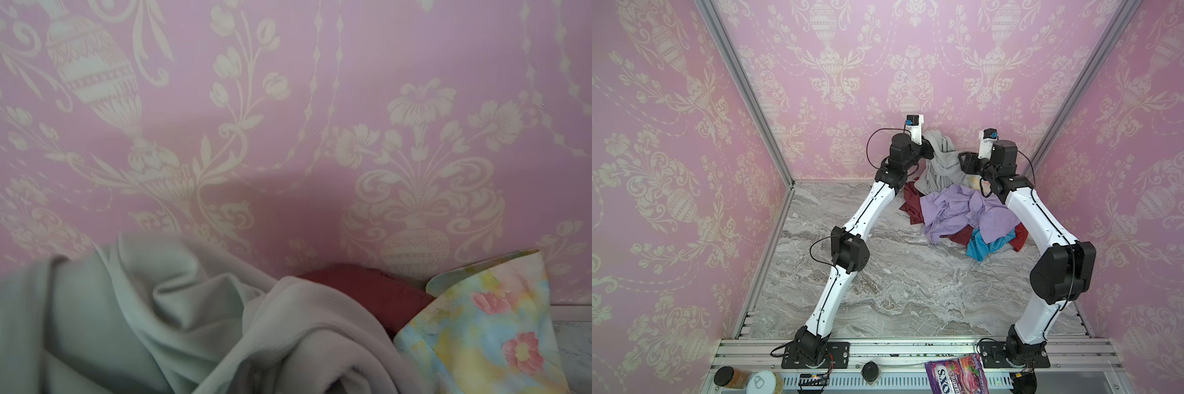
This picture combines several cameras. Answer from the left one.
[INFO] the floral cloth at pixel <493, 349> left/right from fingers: 218mm to the right.
